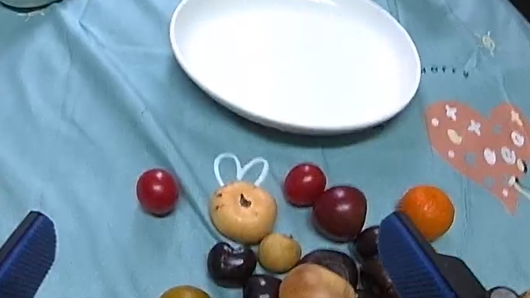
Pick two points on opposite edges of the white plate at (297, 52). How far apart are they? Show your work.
Physical span ≈ 25.1 cm
Edges: (170, 21), (418, 85)
Apparent span = √((418 − 170)² + (85 − 21)²) = 256 px
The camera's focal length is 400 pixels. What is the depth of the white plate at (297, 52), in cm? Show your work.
Distance = focal length × physical span / apparent span = 400 × 25.1 / 256 = 39.2 cm
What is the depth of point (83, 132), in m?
0.325
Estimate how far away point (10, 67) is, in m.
0.374
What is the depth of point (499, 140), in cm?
33.7
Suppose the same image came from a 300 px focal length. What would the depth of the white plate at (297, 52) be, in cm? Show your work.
Distance = focal length × physical span / apparent span = 300 × 25.1 / 256 = 29.4 cm
